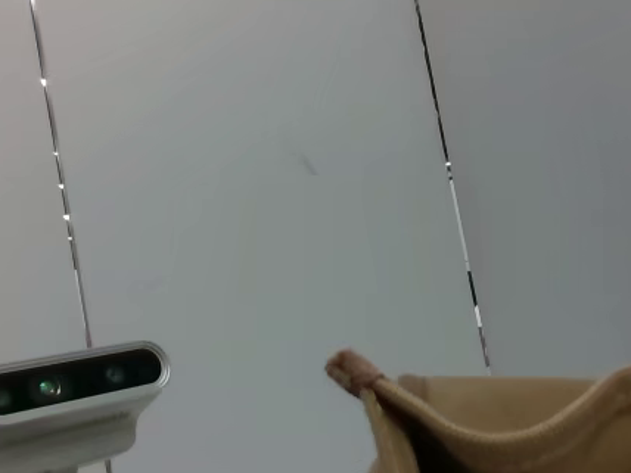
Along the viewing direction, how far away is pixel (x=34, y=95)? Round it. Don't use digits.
Eighty-one centimetres.
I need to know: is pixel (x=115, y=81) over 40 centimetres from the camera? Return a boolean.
True
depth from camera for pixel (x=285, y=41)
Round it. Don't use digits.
Ninety-one centimetres.
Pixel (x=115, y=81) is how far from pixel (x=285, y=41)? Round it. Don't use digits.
Eighteen centimetres.
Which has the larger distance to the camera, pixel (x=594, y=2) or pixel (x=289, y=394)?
Pixel (x=289, y=394).
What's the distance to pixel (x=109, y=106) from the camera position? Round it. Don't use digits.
Eighty-three centimetres.
